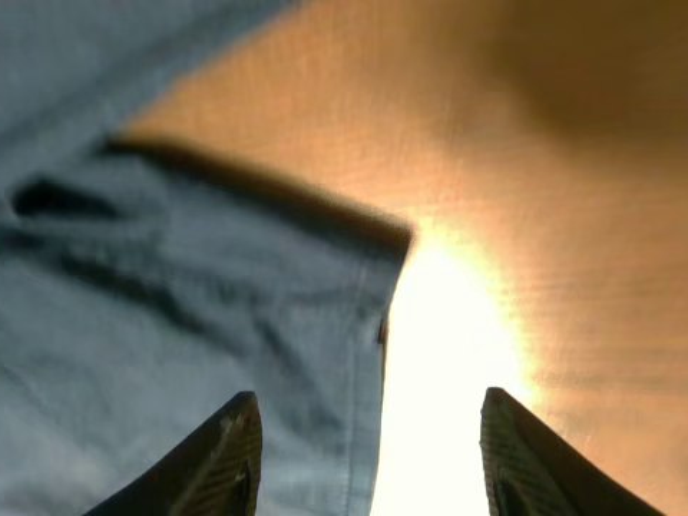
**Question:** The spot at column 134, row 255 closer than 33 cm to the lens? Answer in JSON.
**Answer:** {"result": true}

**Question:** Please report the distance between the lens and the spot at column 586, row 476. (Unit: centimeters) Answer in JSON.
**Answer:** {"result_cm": 6.2}

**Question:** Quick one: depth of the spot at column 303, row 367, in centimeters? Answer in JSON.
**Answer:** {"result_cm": 20.4}

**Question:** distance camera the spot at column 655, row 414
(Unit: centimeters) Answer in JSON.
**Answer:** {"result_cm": 16.2}

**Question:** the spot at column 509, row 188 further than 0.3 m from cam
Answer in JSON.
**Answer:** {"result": false}

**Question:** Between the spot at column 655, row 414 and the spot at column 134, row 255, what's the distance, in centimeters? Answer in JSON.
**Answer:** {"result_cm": 22.2}

